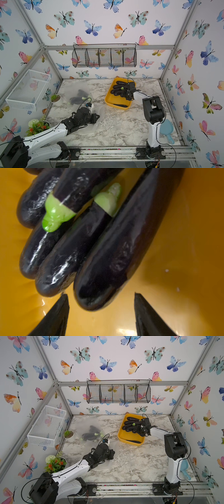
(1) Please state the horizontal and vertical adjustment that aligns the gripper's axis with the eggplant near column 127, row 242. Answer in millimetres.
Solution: 20 to the right, 51 up
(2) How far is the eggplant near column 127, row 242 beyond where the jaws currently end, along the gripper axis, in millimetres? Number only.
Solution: 5
